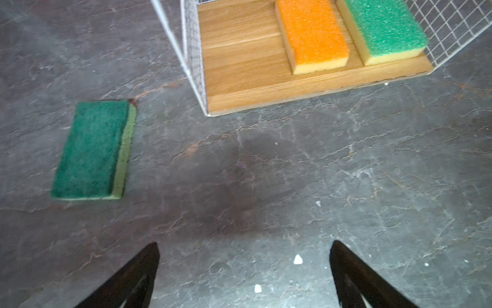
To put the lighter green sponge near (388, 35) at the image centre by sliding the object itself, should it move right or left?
left
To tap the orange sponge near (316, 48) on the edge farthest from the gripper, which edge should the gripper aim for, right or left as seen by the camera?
right
